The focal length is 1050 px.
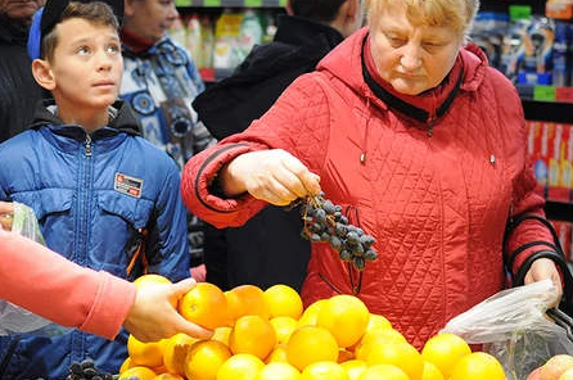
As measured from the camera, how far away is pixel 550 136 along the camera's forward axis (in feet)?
16.2

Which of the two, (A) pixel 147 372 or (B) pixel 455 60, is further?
(B) pixel 455 60

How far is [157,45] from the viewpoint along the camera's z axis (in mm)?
4346

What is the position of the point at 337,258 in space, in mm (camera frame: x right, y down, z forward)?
(123, 167, 2553)

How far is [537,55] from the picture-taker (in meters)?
4.84

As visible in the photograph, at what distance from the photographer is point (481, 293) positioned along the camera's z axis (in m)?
2.61

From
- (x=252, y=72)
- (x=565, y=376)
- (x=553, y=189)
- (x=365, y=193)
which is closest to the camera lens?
(x=565, y=376)

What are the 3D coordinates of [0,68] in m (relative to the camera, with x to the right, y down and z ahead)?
(-0.95, -0.40, 3.47)

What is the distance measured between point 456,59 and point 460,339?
0.83 meters

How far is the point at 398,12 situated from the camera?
8.04 feet

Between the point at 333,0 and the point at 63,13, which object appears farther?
the point at 333,0

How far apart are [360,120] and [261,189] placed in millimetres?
477

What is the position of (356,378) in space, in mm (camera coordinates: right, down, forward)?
(132, 354, 1970)

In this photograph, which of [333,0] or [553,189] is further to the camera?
[553,189]

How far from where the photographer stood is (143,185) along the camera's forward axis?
280 cm

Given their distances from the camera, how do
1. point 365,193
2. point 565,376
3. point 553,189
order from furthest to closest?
point 553,189 → point 365,193 → point 565,376

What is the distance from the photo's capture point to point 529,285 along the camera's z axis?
2.40 meters

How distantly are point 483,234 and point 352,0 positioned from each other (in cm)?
149

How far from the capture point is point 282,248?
3667 mm

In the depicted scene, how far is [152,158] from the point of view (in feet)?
9.38

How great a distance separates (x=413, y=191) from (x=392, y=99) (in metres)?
0.23

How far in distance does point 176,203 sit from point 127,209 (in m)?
0.17

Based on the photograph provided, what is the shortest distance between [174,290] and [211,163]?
0.34 meters
